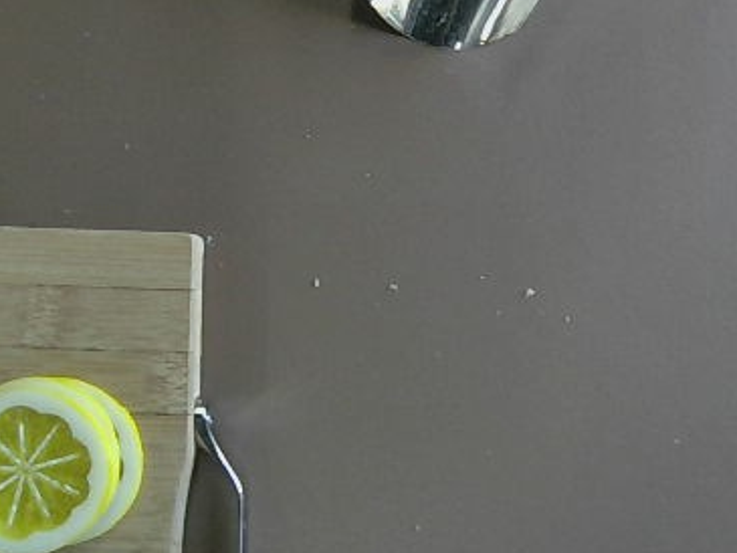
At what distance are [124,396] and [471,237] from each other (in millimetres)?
139

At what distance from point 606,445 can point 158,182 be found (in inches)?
7.74

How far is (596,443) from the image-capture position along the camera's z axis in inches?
13.91

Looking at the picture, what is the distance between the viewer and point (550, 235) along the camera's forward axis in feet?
1.157

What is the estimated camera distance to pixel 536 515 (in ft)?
1.161

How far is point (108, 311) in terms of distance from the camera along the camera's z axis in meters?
0.338

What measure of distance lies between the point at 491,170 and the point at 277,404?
0.120 meters

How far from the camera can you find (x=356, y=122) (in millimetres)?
353

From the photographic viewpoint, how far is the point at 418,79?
352 millimetres

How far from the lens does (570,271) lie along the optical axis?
353mm

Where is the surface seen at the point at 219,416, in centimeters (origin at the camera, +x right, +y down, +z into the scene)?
(-5.6, 5.3, 35.4)

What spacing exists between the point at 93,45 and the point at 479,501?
8.85 inches

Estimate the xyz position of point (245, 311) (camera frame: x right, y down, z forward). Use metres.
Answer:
(-0.046, 0.013, 0.354)

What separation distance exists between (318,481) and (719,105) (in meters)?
0.210

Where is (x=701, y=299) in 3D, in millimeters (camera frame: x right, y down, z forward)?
(128, 9, 352)

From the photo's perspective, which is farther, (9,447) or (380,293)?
(380,293)

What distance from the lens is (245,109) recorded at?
35.3 cm

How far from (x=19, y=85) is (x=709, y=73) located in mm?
261

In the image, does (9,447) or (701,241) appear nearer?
(9,447)

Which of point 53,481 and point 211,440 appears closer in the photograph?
point 53,481

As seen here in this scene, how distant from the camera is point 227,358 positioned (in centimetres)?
35.4
